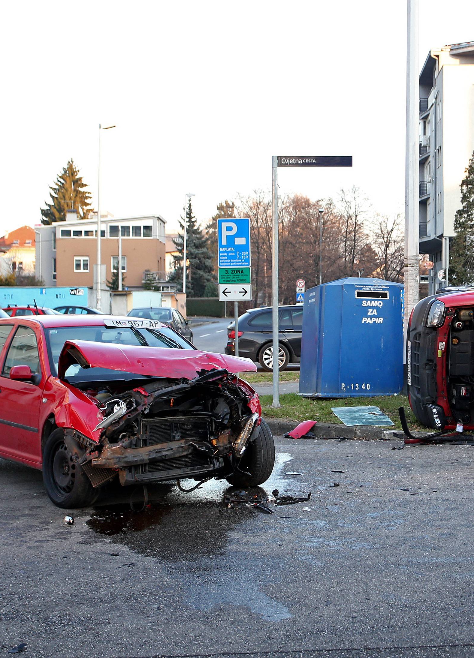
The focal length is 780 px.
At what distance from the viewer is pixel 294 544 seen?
523cm

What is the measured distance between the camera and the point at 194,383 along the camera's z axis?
236 inches

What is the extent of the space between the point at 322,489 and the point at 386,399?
528 cm

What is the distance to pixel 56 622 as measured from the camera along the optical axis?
13.0 feet

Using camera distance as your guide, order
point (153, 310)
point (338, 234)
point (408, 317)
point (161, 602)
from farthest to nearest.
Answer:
1. point (338, 234)
2. point (153, 310)
3. point (408, 317)
4. point (161, 602)

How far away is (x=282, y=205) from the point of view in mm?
63975

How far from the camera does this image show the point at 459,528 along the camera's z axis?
547 centimetres

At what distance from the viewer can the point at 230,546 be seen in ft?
17.1

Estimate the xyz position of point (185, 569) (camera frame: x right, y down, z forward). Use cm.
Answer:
(-31, 144, 473)

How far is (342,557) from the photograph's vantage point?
194 inches

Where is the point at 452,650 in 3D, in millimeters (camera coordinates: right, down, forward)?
(948, 1415, 3482)

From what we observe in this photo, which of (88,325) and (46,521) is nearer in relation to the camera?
(46,521)

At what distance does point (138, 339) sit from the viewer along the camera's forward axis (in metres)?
7.53

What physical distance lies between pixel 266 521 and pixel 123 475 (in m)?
1.11

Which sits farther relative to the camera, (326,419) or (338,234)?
(338,234)

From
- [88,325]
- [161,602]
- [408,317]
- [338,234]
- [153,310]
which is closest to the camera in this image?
[161,602]

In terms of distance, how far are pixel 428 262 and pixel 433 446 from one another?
200 feet

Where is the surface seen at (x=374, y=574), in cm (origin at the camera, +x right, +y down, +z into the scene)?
(80, 142, 455)

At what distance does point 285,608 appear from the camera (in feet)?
13.3

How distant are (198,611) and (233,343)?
1798 centimetres

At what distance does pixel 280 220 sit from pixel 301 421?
2181 inches

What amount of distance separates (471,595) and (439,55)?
56.6 m

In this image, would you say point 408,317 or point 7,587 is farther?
point 408,317
